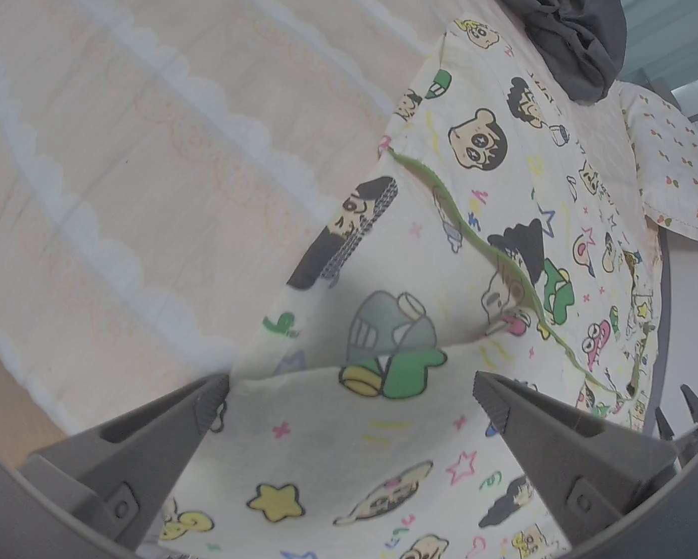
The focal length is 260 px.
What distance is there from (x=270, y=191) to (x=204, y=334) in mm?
63

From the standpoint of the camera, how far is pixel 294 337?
10.3 cm

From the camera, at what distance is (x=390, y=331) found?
0.12 meters

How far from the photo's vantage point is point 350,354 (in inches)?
4.42

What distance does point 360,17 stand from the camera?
0.13 meters

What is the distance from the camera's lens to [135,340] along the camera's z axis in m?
0.08

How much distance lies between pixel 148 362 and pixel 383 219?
0.12 m

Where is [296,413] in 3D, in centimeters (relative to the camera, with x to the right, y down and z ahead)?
(-2.0, 5.3, 9.7)

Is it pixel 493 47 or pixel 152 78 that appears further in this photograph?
pixel 493 47

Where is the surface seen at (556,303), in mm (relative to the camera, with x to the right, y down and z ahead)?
(156, 22, 165)

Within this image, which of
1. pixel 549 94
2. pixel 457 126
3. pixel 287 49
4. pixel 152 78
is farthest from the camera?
pixel 549 94

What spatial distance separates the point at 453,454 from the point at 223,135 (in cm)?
19.7

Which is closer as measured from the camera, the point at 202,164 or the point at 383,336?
the point at 202,164

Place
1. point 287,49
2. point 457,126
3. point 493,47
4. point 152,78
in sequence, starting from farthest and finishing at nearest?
point 493,47
point 457,126
point 287,49
point 152,78

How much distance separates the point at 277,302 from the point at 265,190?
0.05 meters

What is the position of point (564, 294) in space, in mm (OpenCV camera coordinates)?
(167, 16, 167)

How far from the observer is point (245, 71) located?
9.8 centimetres

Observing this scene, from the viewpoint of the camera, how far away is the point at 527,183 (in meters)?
0.14

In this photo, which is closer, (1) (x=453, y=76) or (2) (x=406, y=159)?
(2) (x=406, y=159)

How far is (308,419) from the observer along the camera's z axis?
0.10 meters

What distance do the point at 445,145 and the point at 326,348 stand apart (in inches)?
4.99

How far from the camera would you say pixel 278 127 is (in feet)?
0.34

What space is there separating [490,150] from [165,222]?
0.18 metres
